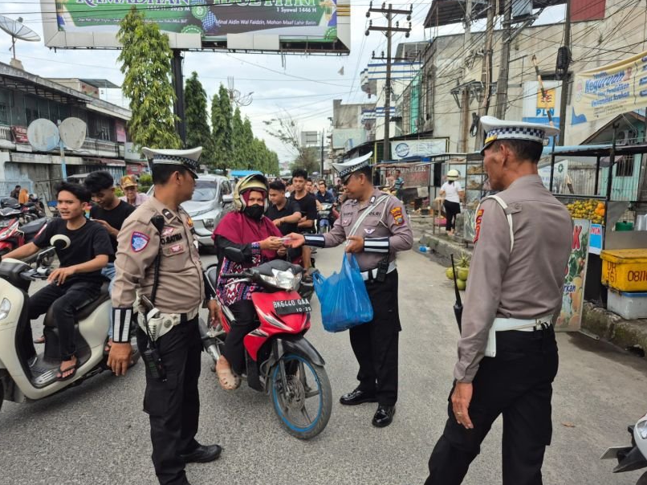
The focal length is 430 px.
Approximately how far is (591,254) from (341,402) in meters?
3.97

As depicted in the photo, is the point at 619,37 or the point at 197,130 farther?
the point at 197,130

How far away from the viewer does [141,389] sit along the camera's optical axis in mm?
3715

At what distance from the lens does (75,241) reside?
3557 millimetres

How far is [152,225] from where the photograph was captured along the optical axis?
87.8 inches

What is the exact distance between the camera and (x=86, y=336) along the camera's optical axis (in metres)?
3.53

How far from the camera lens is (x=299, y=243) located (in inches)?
128

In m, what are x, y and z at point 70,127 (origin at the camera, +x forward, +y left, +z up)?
(10.53, 6.13, 2.78)

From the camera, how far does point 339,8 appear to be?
23112mm

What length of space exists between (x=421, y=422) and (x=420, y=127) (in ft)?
95.8

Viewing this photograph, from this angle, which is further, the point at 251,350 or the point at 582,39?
the point at 582,39

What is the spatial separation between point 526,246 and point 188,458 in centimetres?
234

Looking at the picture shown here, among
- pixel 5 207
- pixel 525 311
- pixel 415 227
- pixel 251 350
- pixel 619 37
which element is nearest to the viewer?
pixel 525 311

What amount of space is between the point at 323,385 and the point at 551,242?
1.69 metres

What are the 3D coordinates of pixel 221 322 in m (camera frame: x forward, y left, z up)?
(3.51, 0.82, -0.65)

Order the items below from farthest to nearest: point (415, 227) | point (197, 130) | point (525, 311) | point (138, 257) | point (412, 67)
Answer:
point (412, 67)
point (197, 130)
point (415, 227)
point (138, 257)
point (525, 311)

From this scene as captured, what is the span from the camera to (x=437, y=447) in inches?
79.5

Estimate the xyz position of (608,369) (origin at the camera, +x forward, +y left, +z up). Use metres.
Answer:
(4.16, -2.74, -1.23)

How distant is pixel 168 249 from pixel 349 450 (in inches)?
69.1

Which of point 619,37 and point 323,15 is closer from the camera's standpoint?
point 619,37

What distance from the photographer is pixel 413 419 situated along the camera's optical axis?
10.7 ft

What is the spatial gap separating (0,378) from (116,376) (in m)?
1.04

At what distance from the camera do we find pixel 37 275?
10.8ft
